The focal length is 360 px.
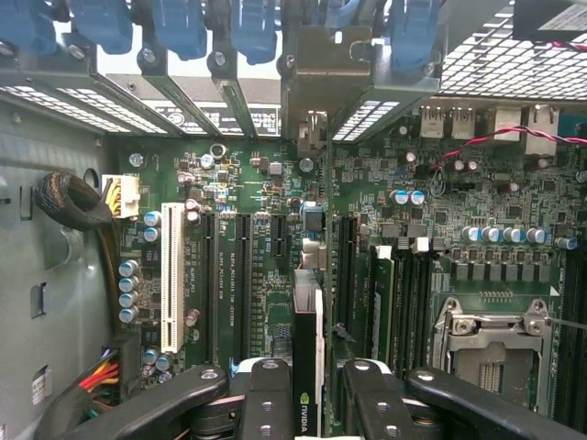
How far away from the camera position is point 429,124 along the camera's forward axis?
20.1 cm

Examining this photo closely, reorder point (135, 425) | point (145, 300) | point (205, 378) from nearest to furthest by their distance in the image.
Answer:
point (135, 425) → point (205, 378) → point (145, 300)

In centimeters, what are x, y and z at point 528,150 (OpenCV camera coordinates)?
(12.5, -3.9, 19.0)

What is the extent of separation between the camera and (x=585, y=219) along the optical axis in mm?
222

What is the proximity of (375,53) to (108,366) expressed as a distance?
0.195m

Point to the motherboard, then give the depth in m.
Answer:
[257,182], 0.215 m

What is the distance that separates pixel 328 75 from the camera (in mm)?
101

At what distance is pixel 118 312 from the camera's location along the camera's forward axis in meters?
0.213

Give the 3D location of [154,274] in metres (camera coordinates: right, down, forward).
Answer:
(-0.083, 0.030, 0.215)

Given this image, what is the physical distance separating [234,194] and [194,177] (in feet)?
0.083

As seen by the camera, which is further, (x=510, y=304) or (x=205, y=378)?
(x=510, y=304)

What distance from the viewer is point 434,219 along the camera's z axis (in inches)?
8.62

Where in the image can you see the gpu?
[307, 316]

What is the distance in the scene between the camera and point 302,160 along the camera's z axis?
8.42 inches

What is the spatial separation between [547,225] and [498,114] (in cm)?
8.4

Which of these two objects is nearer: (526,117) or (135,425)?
(135,425)

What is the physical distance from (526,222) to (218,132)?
7.59 inches

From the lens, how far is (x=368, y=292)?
0.219m

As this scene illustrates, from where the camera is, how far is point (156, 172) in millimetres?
212
